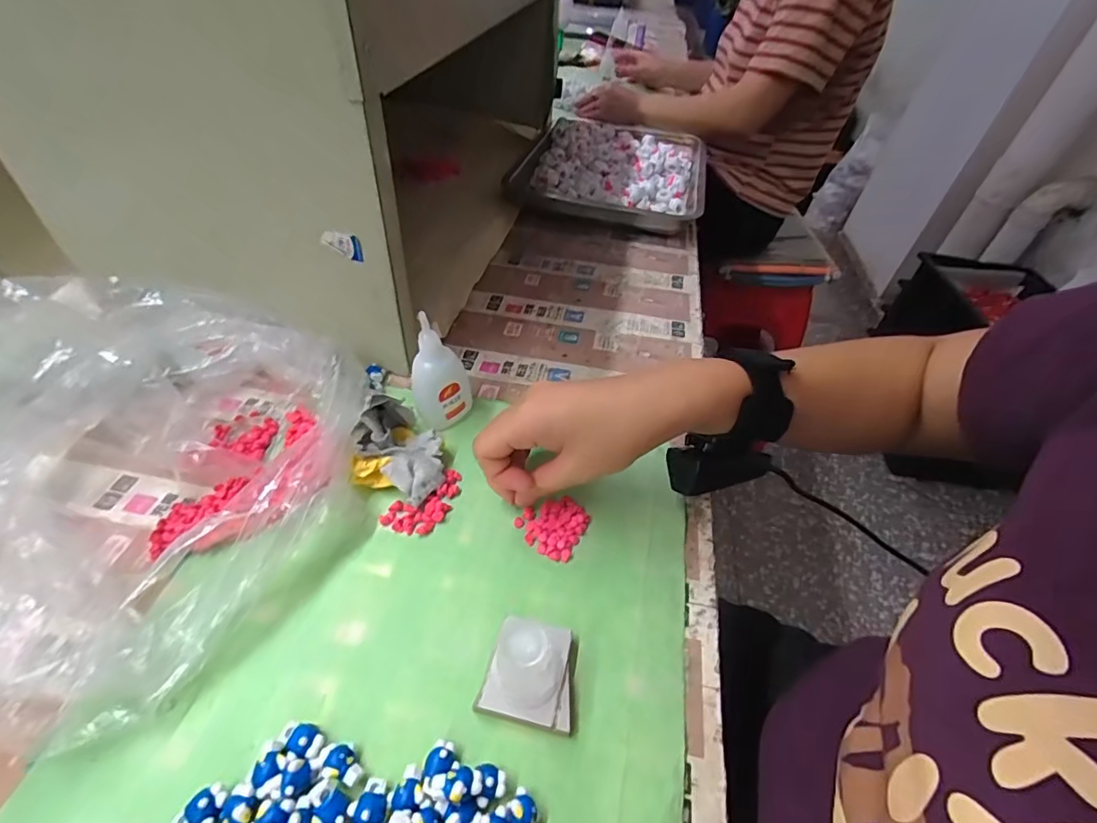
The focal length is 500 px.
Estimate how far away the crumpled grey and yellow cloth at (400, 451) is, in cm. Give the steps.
Endpoints: (360, 416), (441, 484)
True size: about 7.6 cm
Apparent size = sqrt((441 - 360)^2 + (484 - 416)^2) = 106 px
Depth = focal length * true size / apparent size = 500 * 7.6 / 106 = 35.8 cm
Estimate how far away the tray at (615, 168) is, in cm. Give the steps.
Endpoints: (511, 168), (704, 204)
True size: about 27.1 cm
Apparent size = sqrt((704 - 511)^2 + (204 - 168)^2) = 196 px
Depth = focal length * true size / apparent size = 500 * 27.1 / 196 = 69.1 cm
